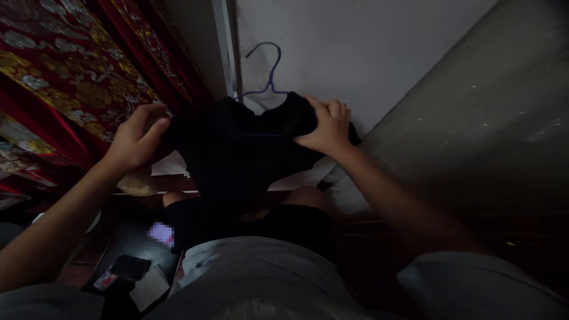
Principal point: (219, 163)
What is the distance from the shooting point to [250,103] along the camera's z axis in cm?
42.1

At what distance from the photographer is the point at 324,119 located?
0.273m

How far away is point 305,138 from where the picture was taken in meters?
0.304

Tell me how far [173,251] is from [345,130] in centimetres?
77.8

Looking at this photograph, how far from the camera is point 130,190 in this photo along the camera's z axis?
0.593 meters

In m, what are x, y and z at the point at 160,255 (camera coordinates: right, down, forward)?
(-0.244, 0.503, 0.587)

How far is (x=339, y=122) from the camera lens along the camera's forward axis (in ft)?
0.907

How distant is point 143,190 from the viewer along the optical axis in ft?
1.937

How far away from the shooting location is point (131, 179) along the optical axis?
0.524 metres

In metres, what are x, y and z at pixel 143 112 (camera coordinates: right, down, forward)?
(-0.117, -0.104, 0.219)

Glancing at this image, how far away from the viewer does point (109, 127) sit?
272 mm

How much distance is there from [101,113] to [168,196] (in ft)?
1.693

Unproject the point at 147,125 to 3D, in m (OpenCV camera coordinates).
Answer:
(-0.117, -0.083, 0.231)

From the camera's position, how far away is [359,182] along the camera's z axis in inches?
11.05

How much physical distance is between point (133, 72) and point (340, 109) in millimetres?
416
